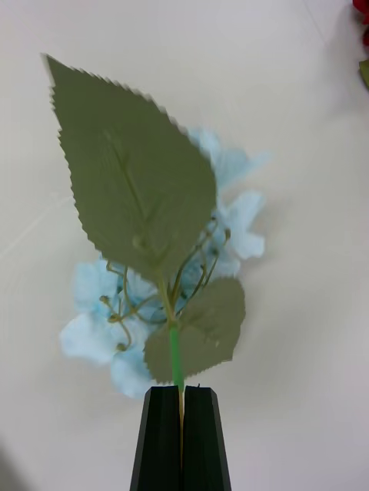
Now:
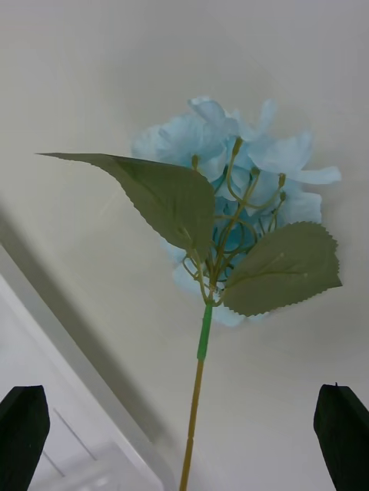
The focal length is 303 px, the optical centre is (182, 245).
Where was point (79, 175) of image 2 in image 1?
out of view
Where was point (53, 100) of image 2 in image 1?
out of view
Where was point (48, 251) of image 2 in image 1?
out of view
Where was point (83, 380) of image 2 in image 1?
out of view
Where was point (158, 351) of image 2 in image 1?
[43, 418]
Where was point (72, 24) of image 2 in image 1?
out of view
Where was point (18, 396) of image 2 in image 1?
on the gripper
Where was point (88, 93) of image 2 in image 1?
out of view
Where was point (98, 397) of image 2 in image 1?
out of view
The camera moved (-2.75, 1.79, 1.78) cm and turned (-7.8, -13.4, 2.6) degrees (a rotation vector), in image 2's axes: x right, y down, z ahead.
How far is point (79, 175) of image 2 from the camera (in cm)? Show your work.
Match in image 1: out of view, so can't triangulate
Depth by eye ≈ 26.3 cm
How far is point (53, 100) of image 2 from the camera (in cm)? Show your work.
Match in image 1: out of view, so can't triangulate
Depth by eye ≈ 25.3 cm
